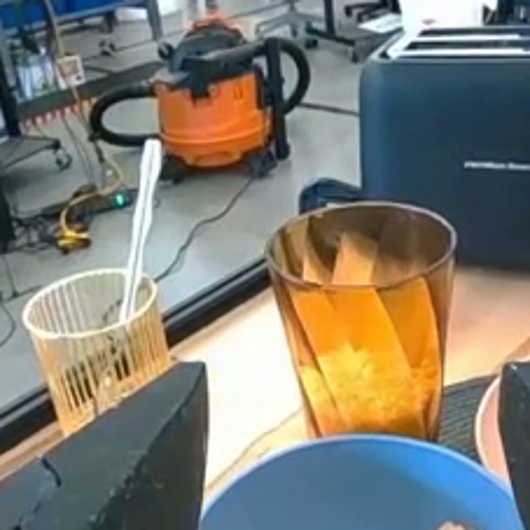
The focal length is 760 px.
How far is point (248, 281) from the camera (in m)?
0.646
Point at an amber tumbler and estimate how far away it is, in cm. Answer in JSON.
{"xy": [360, 257], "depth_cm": 40.3}
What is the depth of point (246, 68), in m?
3.182
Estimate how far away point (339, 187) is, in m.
0.740
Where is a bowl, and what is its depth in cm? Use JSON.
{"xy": [356, 491], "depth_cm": 36.8}
